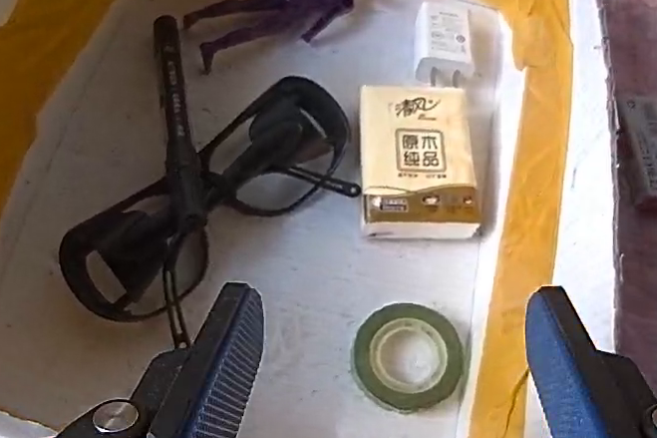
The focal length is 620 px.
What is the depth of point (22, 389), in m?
0.21
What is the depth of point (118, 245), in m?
0.23
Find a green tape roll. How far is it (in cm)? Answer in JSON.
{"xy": [406, 349], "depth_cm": 26.1}
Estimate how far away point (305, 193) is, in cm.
28.8
